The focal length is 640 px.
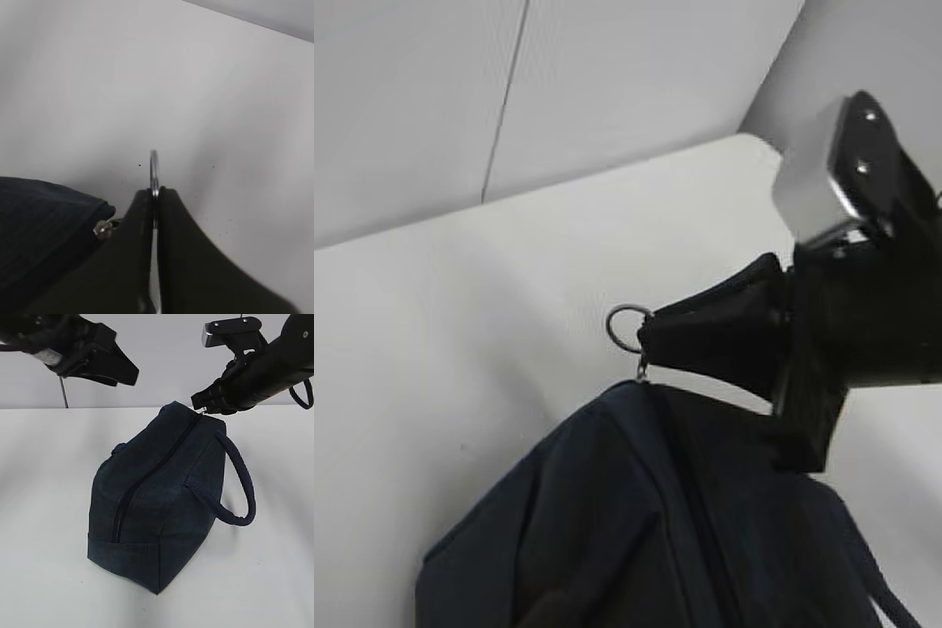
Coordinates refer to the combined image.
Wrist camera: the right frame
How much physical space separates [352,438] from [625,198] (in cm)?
29.3

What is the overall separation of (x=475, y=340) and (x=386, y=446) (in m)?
0.09

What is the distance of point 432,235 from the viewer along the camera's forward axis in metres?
0.46

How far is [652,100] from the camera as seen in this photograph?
63.8 cm

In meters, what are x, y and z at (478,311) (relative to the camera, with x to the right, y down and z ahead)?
(-0.103, -0.001, 0.447)

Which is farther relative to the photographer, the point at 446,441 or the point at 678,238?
the point at 678,238

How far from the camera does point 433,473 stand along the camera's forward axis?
39.4 cm

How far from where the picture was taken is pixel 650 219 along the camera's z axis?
1.841 feet

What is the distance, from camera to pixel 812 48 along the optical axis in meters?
0.77

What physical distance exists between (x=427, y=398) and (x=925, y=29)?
61.7 centimetres

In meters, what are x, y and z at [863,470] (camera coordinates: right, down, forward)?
(0.181, 0.120, 0.492)

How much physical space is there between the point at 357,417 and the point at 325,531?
0.210ft

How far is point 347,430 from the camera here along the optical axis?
385 millimetres

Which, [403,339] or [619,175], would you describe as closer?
[403,339]

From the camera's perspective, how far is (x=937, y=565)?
0.47 metres

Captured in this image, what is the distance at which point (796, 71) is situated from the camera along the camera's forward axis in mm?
804

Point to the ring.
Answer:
(625, 324)
